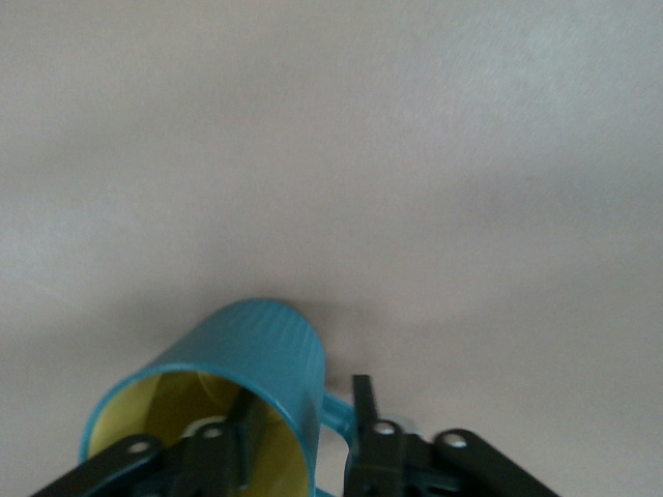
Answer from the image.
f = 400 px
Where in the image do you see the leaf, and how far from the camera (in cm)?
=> Not in the image.
